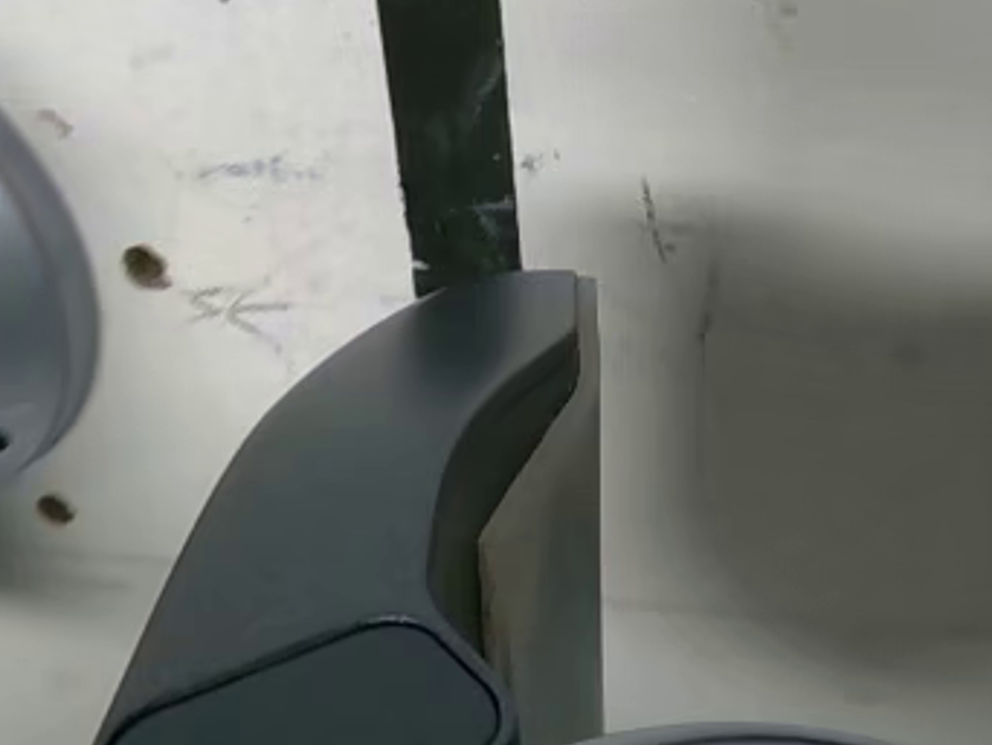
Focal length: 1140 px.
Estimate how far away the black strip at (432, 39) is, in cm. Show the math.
Real size: about 1.9 cm
Endpoints: (382, 44), (501, 34)
Size in pixels = sqrt((501 - 382)^2 + (44 - 34)^2) = 119 px
Depth = focal length * real size / size in pixels = 1140 * 1.9 / 119 = 18.2 cm
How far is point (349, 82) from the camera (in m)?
0.18
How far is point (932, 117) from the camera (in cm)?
16.6
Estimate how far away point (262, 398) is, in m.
0.22
